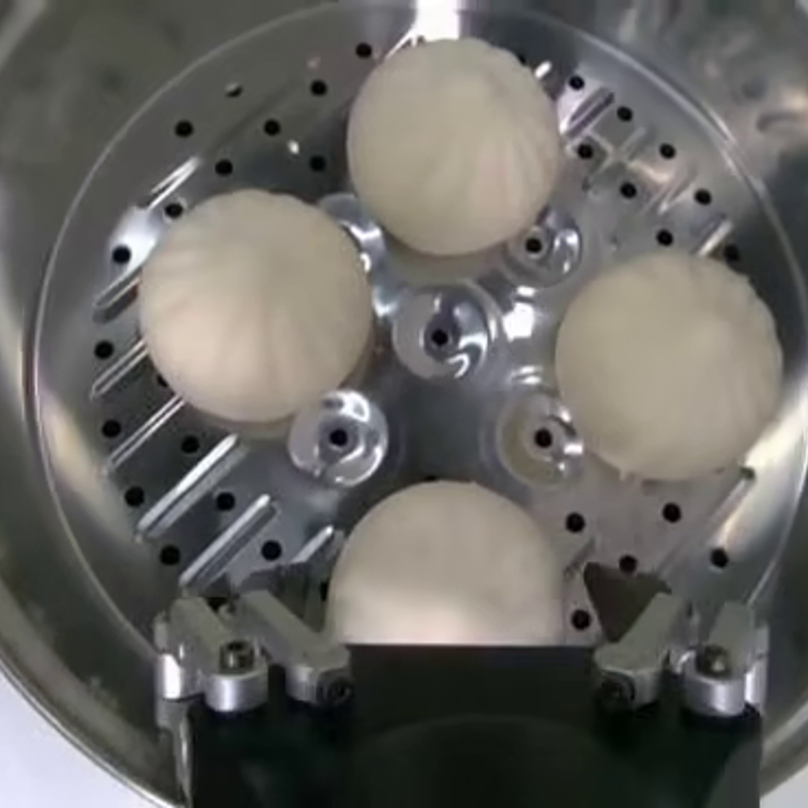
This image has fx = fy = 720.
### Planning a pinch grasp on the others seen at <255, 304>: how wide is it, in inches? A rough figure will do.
3 in.

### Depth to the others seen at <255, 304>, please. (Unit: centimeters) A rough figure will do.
21 cm.

